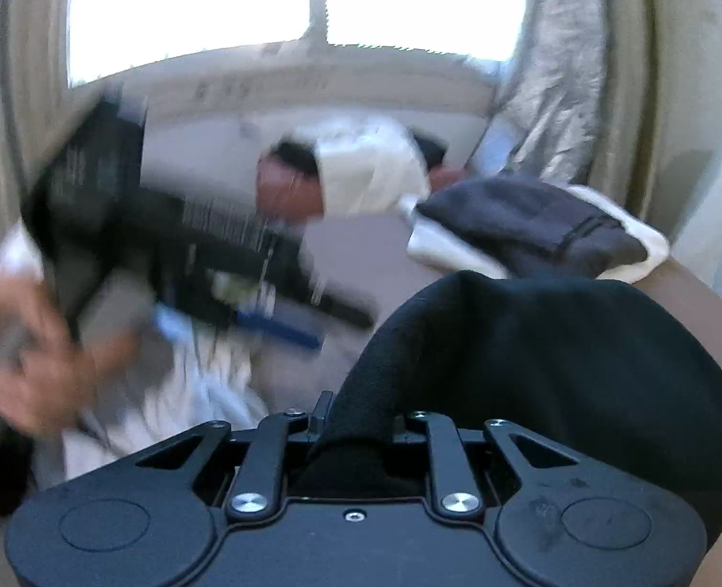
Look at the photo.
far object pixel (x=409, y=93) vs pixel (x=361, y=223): Pixel (x=409, y=93)
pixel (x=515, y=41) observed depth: 816 millimeters
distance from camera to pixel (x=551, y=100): 874 millimeters
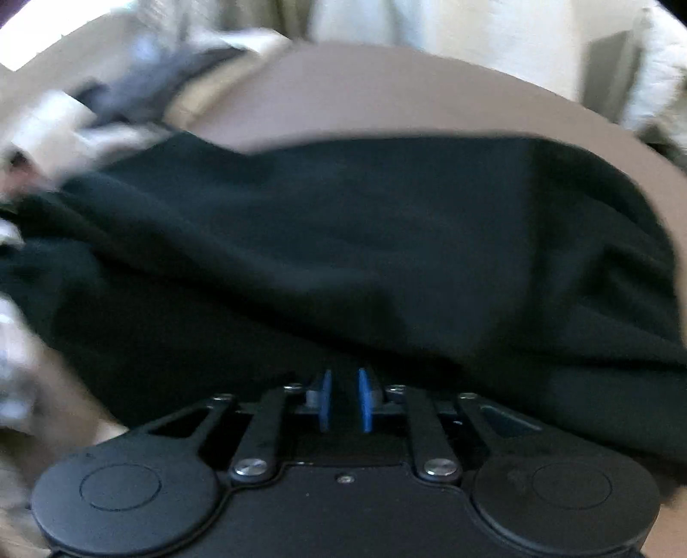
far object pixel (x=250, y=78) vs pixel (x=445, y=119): Pixel (x=250, y=78)
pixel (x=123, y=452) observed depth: 54 millimeters
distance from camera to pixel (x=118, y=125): 422 millimeters
